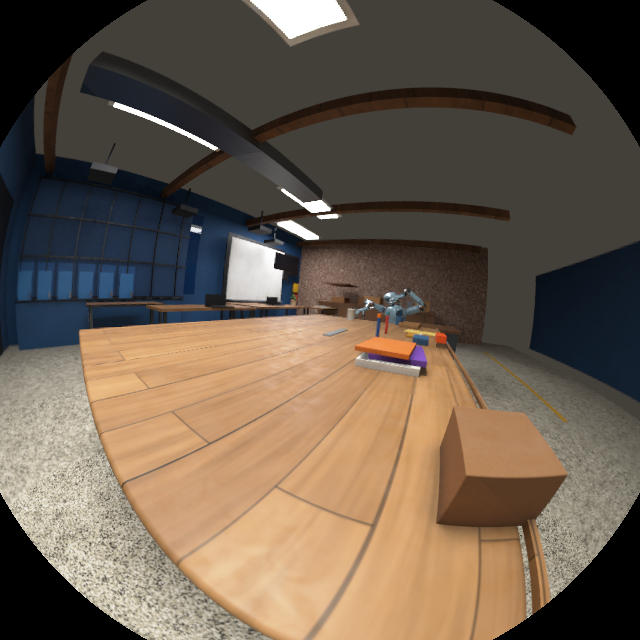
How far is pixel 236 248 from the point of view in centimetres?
573.6

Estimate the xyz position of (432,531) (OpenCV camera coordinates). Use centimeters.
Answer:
(11.4, 21.4, 12.6)

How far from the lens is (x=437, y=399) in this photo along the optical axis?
1.522ft

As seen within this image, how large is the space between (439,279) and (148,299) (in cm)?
847.6

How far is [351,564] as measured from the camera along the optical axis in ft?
0.331

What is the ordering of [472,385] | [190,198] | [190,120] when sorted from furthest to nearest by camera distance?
[190,198] > [190,120] > [472,385]

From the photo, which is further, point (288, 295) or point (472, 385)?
point (288, 295)

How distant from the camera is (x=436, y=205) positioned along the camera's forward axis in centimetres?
378.5

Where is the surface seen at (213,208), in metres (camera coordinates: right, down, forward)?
(-2.956, -3.095, 5.045)

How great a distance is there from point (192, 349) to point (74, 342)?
413.1cm

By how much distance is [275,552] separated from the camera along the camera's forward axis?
11.0cm

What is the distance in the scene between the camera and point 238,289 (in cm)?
606.1

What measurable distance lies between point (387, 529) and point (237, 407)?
1.076 ft

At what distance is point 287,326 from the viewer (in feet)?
5.098

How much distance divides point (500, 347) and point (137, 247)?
10.928m

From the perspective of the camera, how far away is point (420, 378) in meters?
0.621

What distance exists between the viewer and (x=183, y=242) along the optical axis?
4.152 meters

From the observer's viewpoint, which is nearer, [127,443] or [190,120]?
[127,443]

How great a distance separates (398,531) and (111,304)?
13.129 feet

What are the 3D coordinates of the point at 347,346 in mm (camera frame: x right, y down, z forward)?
(132, 127, 1041)

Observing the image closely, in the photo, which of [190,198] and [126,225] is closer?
[126,225]

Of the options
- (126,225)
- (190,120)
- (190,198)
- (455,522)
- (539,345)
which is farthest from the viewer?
(539,345)

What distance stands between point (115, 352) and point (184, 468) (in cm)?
61.0
